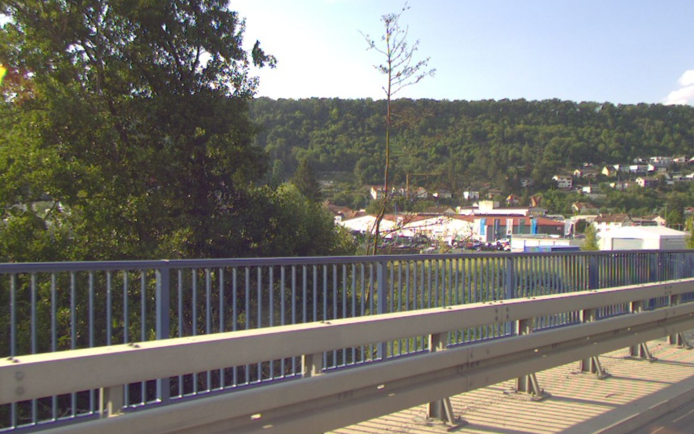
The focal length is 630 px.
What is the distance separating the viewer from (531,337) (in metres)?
8.39

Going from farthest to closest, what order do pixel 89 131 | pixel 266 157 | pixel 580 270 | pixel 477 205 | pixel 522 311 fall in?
pixel 477 205, pixel 266 157, pixel 89 131, pixel 580 270, pixel 522 311

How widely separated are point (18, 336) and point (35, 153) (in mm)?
3617

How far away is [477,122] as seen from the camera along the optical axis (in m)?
23.5

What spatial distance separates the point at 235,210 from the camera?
1945 cm

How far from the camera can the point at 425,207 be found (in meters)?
21.2

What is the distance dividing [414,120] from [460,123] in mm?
2812

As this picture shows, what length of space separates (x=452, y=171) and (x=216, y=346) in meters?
10.1

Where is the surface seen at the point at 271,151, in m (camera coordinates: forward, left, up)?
(16.66, 2.03, 1.67)

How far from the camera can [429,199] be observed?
69.7 feet

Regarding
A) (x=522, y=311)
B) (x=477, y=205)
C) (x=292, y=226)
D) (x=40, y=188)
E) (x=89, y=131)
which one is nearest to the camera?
(x=522, y=311)

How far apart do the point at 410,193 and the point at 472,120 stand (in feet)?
13.8

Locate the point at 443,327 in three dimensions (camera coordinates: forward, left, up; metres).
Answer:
(34.53, -5.04, -5.65)

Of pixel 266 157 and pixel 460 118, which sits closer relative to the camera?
pixel 266 157

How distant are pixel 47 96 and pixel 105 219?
311 centimetres

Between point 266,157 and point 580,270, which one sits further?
point 266,157

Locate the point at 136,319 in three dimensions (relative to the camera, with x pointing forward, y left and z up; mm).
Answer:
(13049, 4541, -2125)

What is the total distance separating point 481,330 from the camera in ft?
24.1

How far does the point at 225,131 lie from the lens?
55.5ft

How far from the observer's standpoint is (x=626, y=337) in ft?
21.3

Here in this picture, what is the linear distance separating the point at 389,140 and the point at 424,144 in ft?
4.02

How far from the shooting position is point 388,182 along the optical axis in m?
23.2

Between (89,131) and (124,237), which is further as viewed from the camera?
(124,237)
